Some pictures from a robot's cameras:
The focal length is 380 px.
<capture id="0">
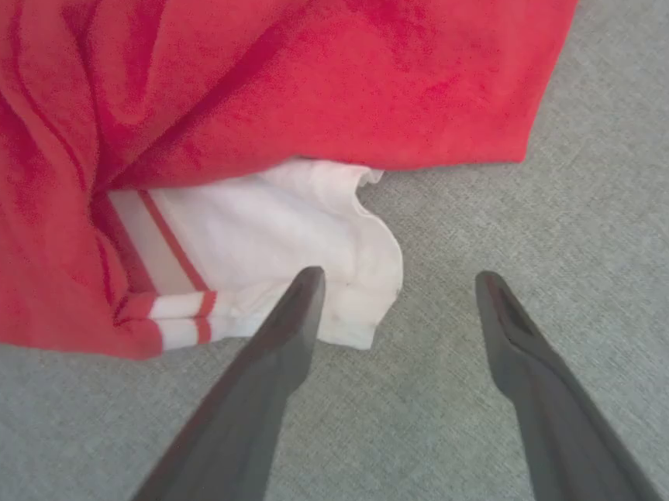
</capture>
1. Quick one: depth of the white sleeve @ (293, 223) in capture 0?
roughly 136mm
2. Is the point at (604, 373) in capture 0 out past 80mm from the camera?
yep
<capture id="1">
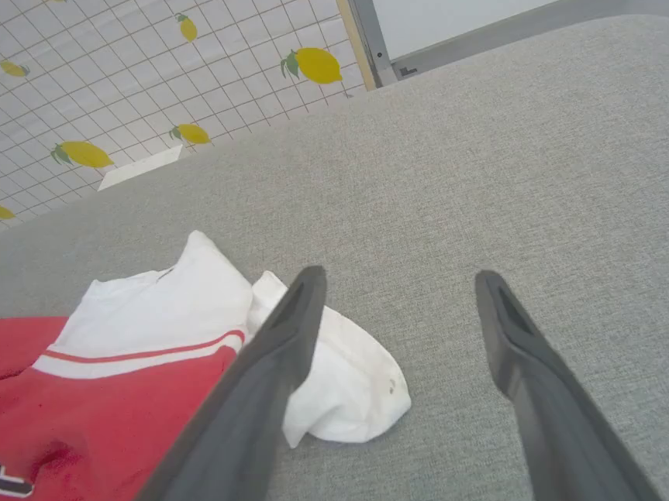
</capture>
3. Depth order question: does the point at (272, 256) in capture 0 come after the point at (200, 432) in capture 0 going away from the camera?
yep
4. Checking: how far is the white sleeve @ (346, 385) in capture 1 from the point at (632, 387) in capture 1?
roughly 126mm
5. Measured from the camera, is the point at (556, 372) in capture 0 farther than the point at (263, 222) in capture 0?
nope
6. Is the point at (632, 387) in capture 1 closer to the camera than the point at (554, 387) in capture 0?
nope
